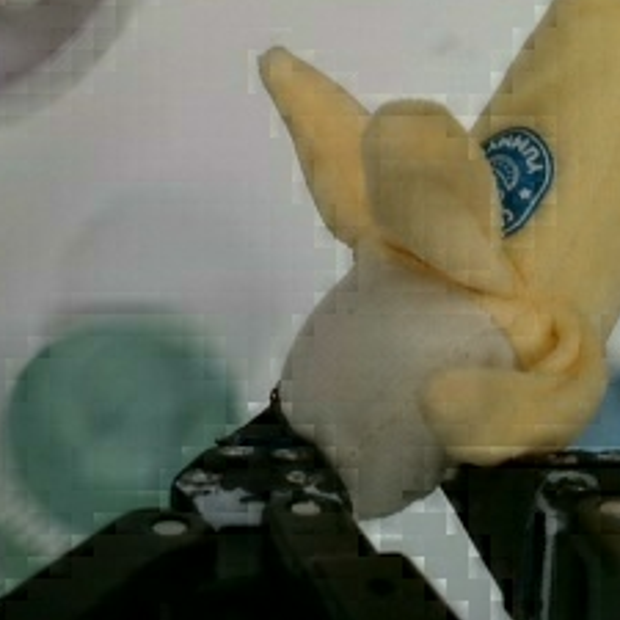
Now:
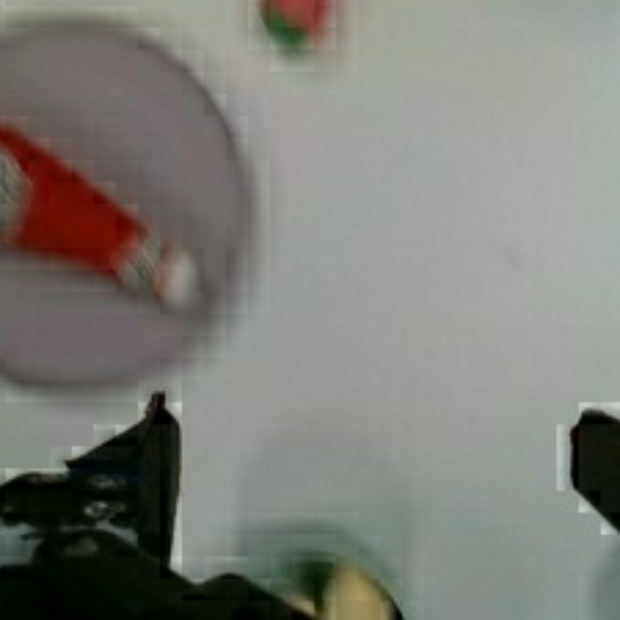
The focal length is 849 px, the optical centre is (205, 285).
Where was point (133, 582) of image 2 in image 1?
on the gripper
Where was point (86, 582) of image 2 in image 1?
on the gripper
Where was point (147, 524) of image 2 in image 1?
on the gripper
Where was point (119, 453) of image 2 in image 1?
on the gripper
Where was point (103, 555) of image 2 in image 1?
on the gripper
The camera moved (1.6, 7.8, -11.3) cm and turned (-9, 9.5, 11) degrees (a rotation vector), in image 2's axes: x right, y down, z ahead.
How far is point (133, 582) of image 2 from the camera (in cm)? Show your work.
In image 1: it moves with the camera, so can't triangulate
Estimated depth ≈ 9.5 cm
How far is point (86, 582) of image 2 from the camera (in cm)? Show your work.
In image 1: it moves with the camera, so can't triangulate
Estimated depth ≈ 9.5 cm
